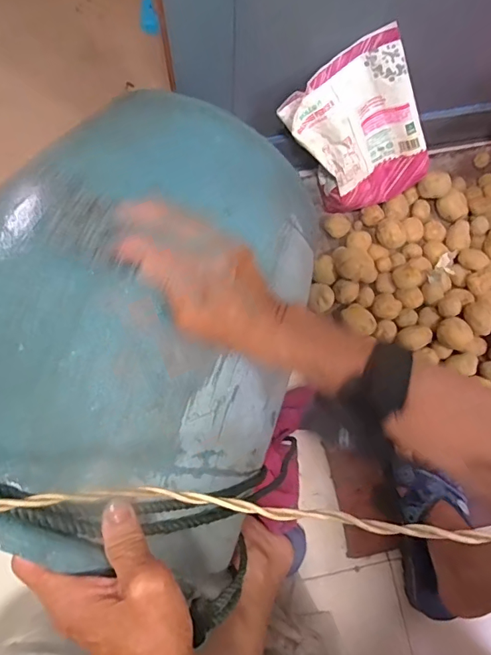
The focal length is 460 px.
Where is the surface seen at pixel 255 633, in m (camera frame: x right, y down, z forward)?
(0.010, 0.291, 0.435)

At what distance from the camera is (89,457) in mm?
281

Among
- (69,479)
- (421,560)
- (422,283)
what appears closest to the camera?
(69,479)

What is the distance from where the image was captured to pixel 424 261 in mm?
656

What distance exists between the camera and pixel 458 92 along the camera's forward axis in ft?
2.034

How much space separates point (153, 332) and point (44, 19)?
0.709 meters

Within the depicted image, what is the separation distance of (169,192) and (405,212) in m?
0.410

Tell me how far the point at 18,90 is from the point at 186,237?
59.1 centimetres

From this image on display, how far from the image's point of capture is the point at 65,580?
0.820ft

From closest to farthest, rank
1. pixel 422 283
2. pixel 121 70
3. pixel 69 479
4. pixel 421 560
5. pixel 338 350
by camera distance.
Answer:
pixel 69 479
pixel 338 350
pixel 421 560
pixel 422 283
pixel 121 70

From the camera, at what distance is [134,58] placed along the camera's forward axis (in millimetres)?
734

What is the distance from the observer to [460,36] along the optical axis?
0.588 meters

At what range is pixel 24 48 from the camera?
0.729 meters

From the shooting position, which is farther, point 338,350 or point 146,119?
point 146,119

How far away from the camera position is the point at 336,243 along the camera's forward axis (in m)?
0.684

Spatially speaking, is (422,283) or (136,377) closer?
(136,377)

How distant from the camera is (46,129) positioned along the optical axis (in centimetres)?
70.5

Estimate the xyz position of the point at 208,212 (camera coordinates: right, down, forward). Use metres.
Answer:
(-0.030, -0.093, 0.372)

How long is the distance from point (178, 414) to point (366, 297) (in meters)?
0.404

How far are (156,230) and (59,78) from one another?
572 mm

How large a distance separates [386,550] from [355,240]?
1.408 feet

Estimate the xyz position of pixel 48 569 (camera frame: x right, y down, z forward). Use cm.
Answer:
(-10.9, 13.4, 25.3)
